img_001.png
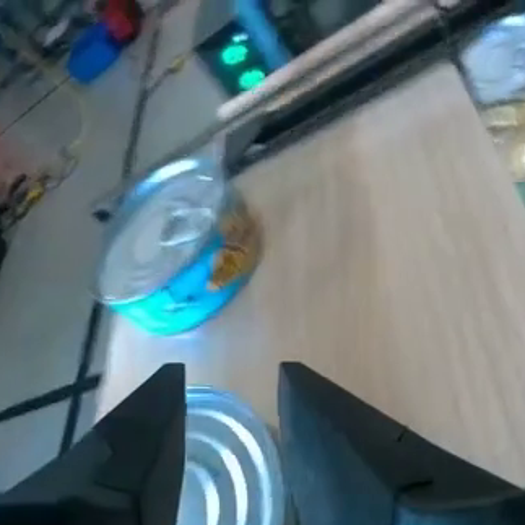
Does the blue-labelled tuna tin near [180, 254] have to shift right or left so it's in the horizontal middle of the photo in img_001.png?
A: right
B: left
A
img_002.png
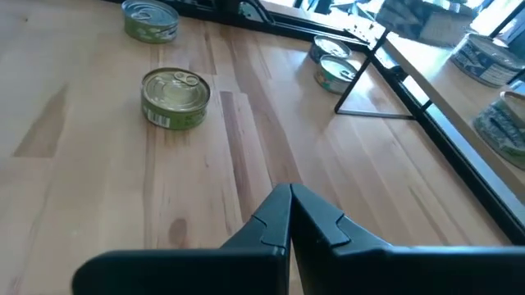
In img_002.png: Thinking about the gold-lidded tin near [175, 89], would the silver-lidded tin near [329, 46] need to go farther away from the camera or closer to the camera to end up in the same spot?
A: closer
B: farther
A
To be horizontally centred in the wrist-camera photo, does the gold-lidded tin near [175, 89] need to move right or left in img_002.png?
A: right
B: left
A
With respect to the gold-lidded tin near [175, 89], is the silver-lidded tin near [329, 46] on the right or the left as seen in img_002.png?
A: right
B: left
A
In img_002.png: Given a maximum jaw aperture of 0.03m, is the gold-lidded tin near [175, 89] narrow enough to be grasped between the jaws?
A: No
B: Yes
A
